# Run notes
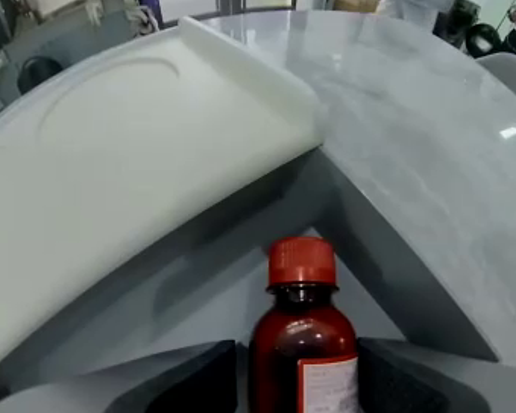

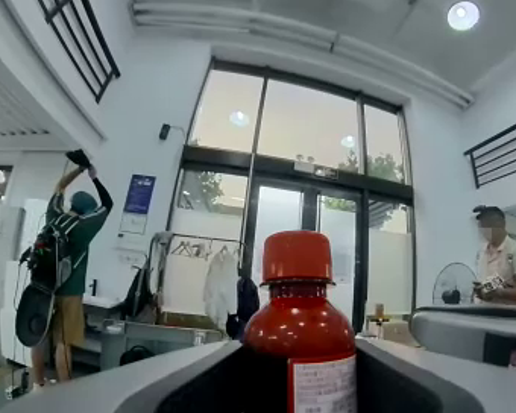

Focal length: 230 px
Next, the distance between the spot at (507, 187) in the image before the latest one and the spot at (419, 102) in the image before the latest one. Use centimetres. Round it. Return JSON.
{"result_cm": 15}
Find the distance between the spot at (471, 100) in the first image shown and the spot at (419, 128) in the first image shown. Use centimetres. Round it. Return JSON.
{"result_cm": 19}
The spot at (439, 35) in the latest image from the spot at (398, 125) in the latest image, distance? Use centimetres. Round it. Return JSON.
{"result_cm": 195}
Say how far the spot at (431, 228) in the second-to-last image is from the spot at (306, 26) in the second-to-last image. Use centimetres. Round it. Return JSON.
{"result_cm": 40}
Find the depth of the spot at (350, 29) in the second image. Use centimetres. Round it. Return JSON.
{"result_cm": 345}
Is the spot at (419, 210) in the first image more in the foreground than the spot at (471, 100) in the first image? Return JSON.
{"result": true}
